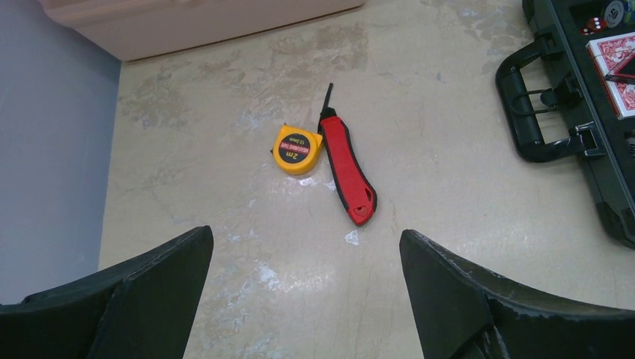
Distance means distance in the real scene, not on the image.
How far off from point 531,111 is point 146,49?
533 millimetres

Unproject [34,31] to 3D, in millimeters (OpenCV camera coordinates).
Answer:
(-369, -192, 412)

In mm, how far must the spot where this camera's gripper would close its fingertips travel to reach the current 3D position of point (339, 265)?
235

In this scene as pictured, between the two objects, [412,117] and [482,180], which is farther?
[412,117]

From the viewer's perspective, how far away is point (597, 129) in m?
0.315

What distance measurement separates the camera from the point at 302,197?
40.2cm

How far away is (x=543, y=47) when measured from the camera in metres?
0.356

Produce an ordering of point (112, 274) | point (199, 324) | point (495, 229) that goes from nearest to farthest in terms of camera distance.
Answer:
point (112, 274), point (495, 229), point (199, 324)

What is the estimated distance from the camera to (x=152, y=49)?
490mm

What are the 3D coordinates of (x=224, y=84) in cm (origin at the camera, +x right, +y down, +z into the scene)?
(-14.3, -14.2, 47.5)

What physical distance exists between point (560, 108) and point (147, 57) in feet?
1.909

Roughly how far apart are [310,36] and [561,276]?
431 mm

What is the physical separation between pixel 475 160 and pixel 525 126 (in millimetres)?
63

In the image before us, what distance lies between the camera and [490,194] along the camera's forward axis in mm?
363

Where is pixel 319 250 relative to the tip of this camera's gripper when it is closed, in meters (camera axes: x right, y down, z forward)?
(0.005, 0.058, 0.231)

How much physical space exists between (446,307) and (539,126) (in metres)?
0.371

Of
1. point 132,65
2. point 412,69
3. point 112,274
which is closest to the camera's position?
point 112,274

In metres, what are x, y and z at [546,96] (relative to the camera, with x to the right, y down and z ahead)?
(0.249, -0.094, 0.354)

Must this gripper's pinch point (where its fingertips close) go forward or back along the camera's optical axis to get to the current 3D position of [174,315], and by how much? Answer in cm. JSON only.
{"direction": "back", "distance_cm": 3.9}

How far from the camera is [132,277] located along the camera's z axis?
86 mm

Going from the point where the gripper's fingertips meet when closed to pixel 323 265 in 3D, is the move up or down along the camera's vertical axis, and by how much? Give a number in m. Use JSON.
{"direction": "down", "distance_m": 0.074}

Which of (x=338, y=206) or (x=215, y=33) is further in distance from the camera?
(x=215, y=33)

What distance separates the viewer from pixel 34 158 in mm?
384

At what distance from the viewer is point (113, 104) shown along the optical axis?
50.7 centimetres

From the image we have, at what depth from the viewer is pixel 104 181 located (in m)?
0.464

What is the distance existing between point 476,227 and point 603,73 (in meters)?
0.198
